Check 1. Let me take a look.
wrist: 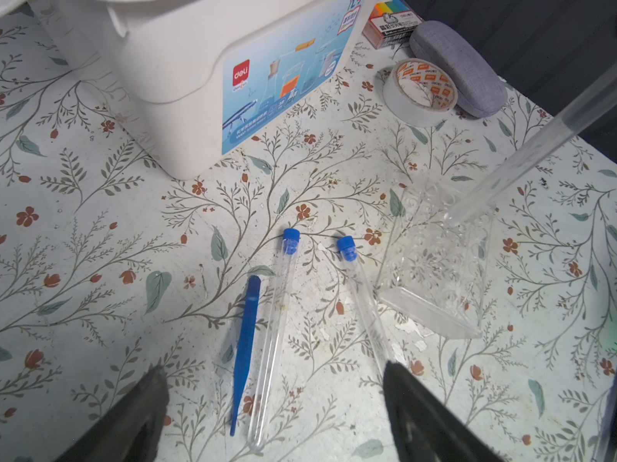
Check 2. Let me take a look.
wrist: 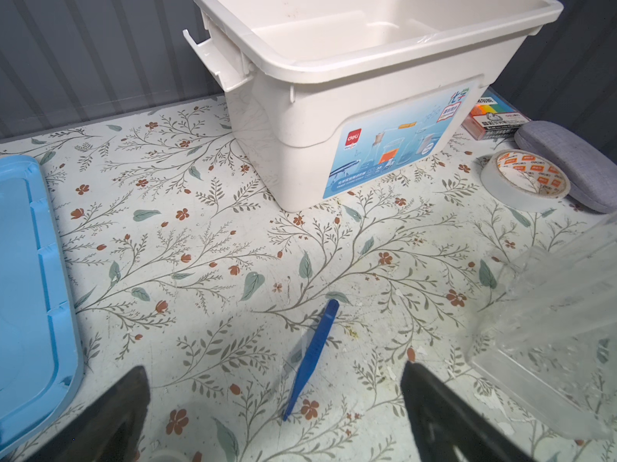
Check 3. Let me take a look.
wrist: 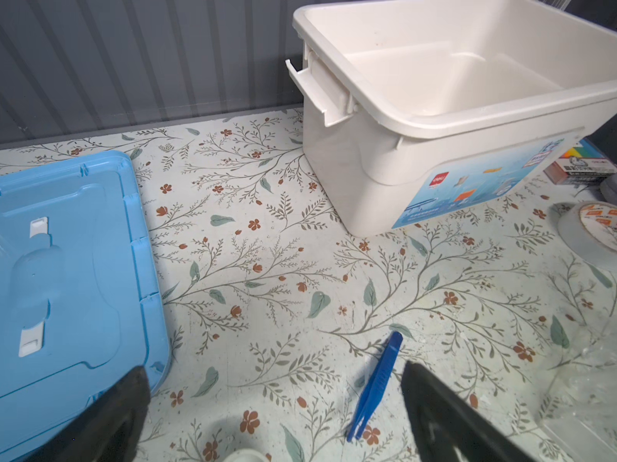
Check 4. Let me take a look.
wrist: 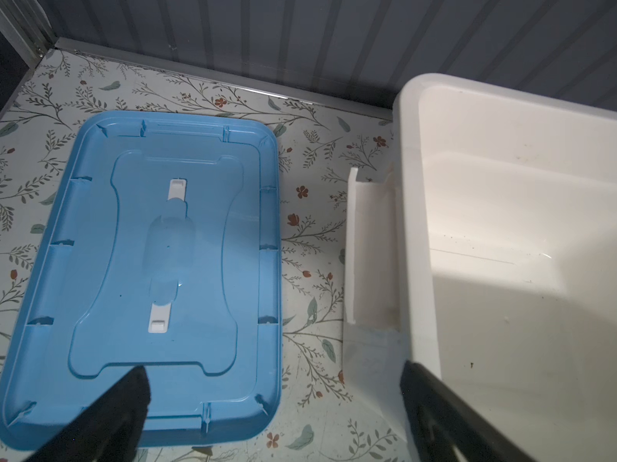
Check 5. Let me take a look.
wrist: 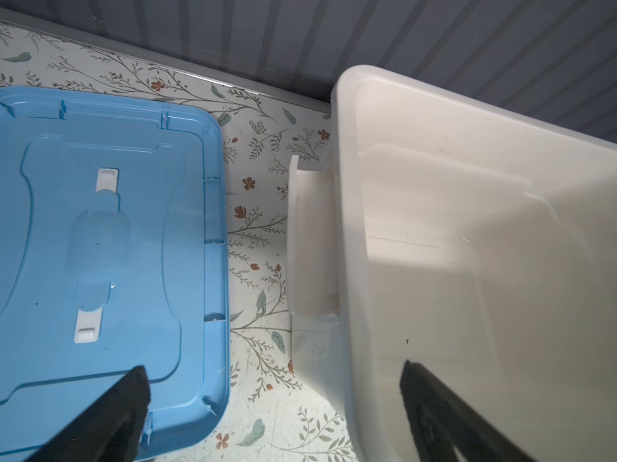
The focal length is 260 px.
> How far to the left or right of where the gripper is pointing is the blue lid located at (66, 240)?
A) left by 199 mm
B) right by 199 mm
A)
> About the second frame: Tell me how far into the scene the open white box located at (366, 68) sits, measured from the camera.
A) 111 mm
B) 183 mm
B)
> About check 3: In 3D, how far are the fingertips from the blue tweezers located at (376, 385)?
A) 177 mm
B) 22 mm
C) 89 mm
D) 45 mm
A)
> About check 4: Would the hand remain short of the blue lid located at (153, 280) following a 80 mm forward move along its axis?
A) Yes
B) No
A)
